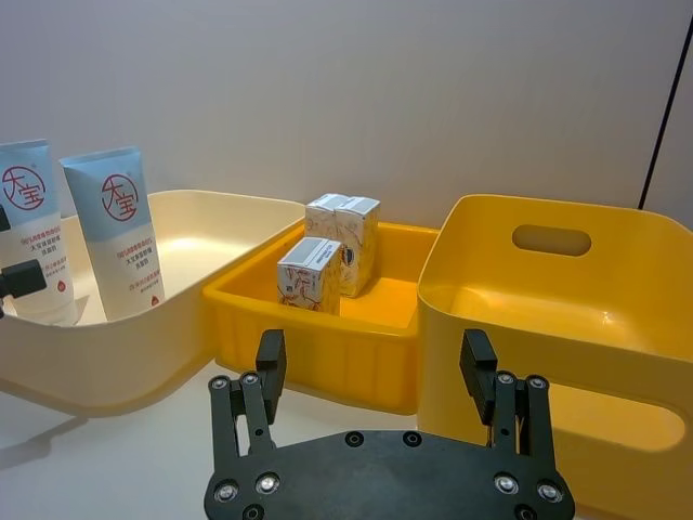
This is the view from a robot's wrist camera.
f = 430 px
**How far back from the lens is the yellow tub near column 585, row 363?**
The depth is 20.8 cm.

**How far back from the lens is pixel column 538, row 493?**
The depth is 10.9 cm.

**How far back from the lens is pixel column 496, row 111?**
The depth is 45.0 cm.

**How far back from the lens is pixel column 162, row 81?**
The depth is 58.2 cm.

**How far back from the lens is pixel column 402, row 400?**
The depth is 32.3 cm.

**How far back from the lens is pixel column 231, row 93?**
The depth is 55.3 cm.

